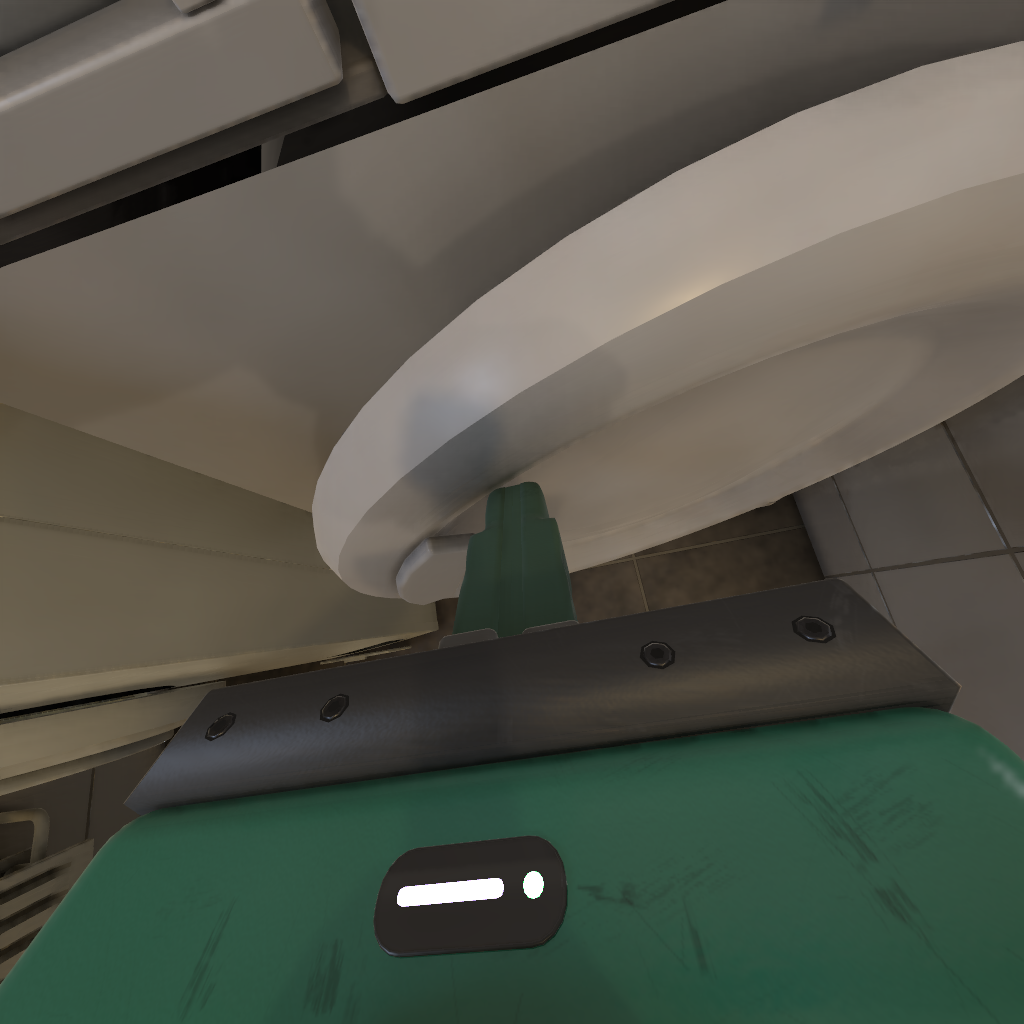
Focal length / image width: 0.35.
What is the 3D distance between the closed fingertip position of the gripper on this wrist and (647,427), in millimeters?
80

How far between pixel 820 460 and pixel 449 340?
15.13 inches

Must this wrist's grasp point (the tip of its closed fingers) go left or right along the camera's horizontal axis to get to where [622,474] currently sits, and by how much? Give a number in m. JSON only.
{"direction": "right", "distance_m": 0.061}

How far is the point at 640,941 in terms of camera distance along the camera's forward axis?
33mm

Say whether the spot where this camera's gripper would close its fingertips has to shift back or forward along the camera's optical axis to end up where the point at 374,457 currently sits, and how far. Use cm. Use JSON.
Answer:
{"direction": "back", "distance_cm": 2.1}

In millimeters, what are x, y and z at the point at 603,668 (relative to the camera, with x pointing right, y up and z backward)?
(13, -22, -57)

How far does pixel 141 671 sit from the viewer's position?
0.289m

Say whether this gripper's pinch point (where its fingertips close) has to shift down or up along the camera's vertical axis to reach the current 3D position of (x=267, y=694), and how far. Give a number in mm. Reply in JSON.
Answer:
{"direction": "down", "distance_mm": 34}

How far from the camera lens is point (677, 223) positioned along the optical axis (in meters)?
0.087

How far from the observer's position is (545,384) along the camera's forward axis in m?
0.104

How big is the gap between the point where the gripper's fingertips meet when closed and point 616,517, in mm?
197

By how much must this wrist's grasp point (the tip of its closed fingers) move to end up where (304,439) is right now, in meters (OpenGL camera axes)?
(-0.130, 0.043, -0.091)

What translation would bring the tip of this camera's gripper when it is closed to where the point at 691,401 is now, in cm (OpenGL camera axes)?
(7.7, 4.7, -2.4)

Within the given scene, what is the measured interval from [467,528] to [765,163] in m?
0.213

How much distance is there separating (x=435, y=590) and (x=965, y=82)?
0.268 m

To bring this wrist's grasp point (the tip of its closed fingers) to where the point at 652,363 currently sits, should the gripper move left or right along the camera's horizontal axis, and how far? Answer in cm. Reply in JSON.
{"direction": "right", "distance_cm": 3.4}

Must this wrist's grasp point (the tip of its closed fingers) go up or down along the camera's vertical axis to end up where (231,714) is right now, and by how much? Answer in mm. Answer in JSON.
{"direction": "down", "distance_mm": 36}

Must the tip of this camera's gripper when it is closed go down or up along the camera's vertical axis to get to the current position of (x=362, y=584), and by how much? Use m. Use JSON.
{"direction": "down", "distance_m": 0.045}

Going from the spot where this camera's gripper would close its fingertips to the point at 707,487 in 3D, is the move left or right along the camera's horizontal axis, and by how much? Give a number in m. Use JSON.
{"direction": "right", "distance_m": 0.160}

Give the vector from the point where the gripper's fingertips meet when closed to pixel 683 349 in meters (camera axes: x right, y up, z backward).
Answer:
(0.041, 0.040, 0.052)
